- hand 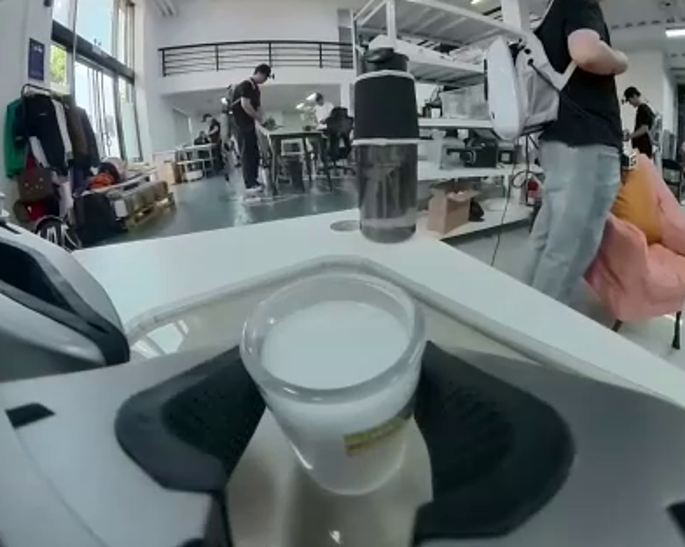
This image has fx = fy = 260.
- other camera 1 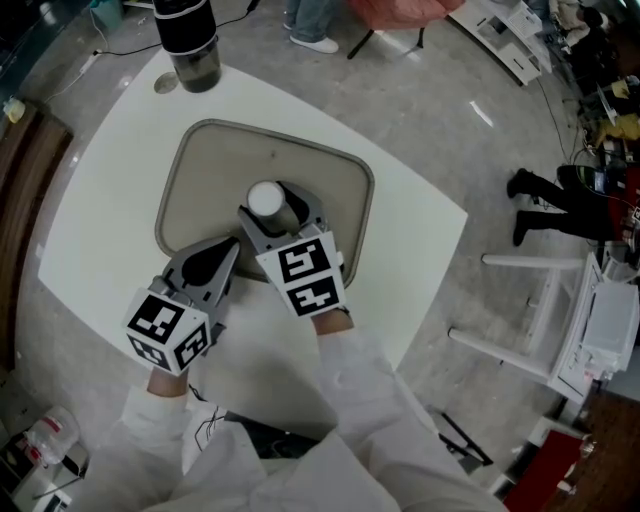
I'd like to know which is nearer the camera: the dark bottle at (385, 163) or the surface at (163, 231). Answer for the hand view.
the dark bottle at (385, 163)

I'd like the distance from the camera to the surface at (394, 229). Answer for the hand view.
0.35 m

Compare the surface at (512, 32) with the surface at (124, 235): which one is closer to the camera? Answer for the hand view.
the surface at (512, 32)

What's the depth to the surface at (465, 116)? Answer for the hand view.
1.87 m

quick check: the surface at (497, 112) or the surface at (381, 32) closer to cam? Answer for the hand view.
the surface at (497, 112)

